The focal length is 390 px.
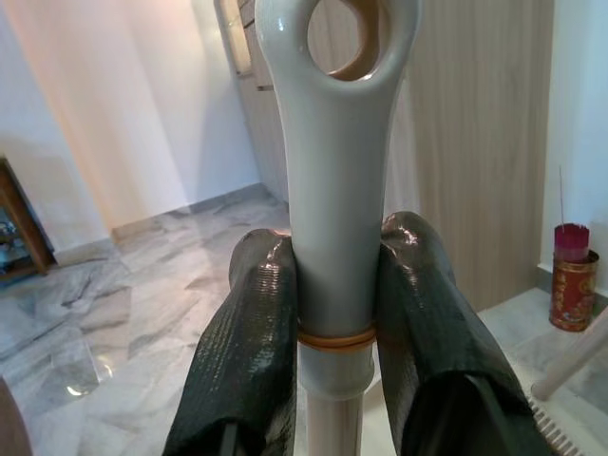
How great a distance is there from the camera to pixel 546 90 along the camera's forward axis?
1.008 meters

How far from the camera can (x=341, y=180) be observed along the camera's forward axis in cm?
7.3

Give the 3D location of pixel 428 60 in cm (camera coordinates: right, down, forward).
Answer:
(27.3, -37.6, 86.6)

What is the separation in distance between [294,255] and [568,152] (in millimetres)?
1186

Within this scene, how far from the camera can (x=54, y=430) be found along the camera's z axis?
1.085m

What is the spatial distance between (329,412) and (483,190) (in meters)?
1.051

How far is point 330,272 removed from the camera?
0.262ft

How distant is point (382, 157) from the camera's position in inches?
2.98

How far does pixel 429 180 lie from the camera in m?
0.965

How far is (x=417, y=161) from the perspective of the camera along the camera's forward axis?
940 mm

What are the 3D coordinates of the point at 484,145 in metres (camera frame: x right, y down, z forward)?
(0.457, -0.210, 0.992)

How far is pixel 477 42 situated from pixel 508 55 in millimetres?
102

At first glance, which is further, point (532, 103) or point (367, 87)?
point (532, 103)

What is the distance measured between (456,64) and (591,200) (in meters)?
0.516

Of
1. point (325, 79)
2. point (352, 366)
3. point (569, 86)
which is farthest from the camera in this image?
point (569, 86)

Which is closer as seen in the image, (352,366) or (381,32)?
(381,32)

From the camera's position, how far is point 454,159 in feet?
3.186

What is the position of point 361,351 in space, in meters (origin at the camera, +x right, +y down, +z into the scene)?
(0.013, 0.030, 0.093)

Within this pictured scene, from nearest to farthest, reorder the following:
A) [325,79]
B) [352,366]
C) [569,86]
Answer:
[325,79] → [352,366] → [569,86]

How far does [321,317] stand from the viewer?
0.283 ft

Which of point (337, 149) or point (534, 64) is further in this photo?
point (534, 64)

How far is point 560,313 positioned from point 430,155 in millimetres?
584

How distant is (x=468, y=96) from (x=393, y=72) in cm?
98.3
